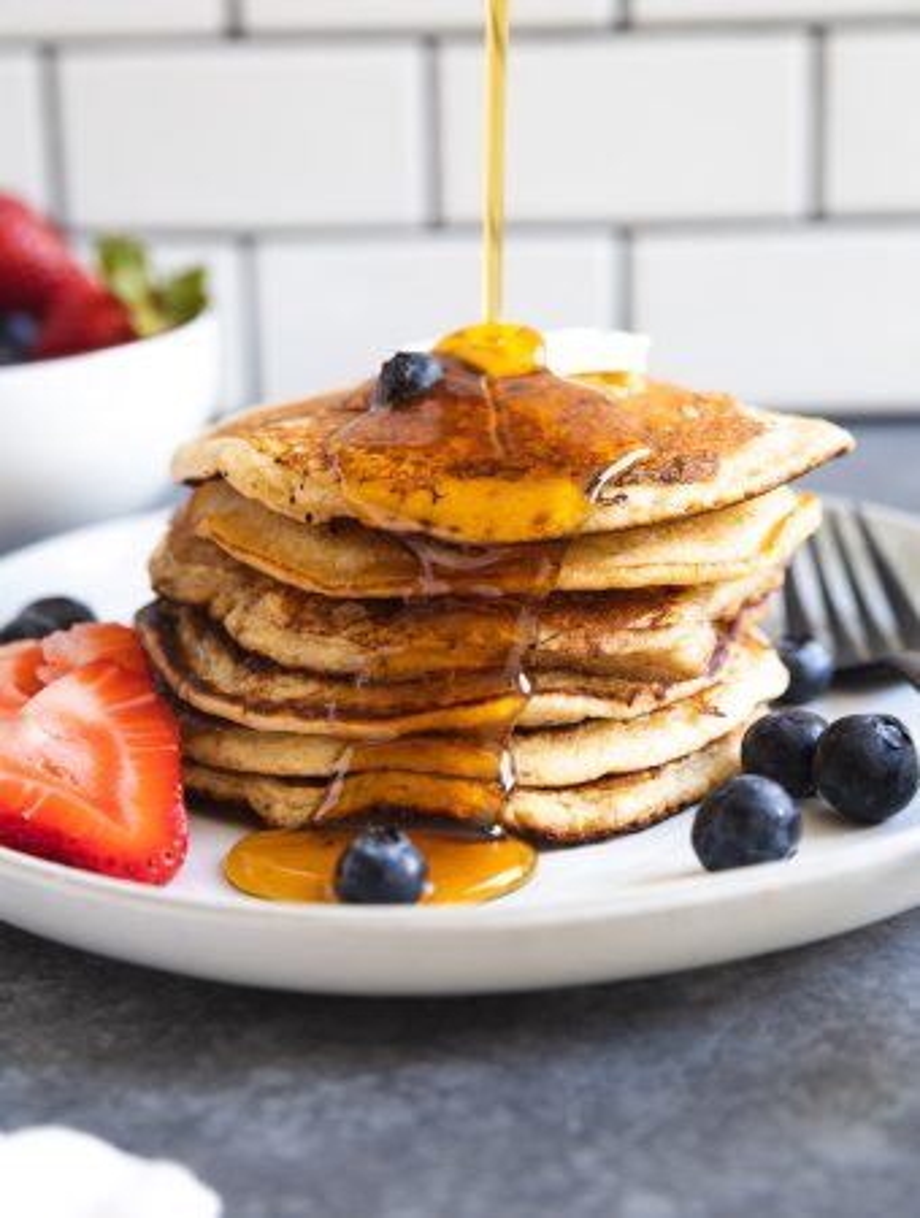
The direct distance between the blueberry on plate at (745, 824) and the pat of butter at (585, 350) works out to 9.1 cm.
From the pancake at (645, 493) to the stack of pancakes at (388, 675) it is 4.5 cm.
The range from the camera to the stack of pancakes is 44.5 cm.
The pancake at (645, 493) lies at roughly 44.2 cm from the camera.
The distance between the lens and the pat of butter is 48.0 cm.
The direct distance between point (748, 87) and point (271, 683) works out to 30.5 cm.
